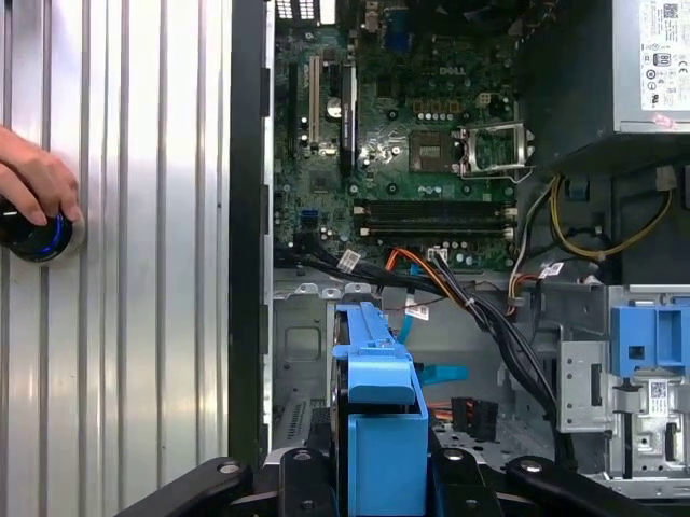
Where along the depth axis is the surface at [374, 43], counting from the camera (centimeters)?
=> 42.9 centimeters
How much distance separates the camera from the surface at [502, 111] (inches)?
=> 16.8 inches
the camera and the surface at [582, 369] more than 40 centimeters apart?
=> no
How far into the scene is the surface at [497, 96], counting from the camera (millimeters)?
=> 430 millimeters
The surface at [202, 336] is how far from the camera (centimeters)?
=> 44.2 centimeters
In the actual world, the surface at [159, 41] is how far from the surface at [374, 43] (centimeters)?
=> 22.6 centimeters
